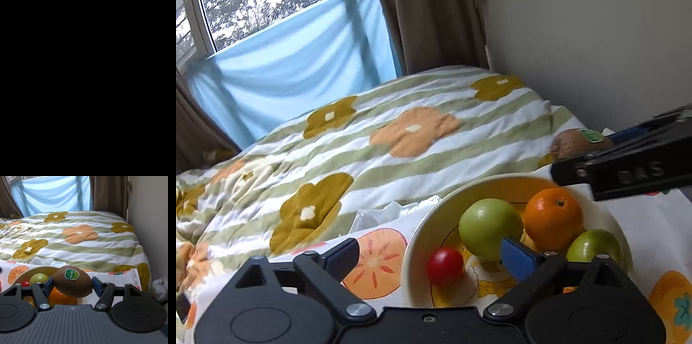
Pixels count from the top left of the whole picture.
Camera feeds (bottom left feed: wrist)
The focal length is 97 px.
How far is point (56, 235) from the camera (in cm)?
74.9
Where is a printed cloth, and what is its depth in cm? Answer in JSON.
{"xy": [6, 265], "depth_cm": 31.7}
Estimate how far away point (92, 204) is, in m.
1.209
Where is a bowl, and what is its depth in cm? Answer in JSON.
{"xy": [22, 278], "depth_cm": 23.4}
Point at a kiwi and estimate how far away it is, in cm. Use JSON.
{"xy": [72, 283], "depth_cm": 11.6}
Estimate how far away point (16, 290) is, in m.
0.079
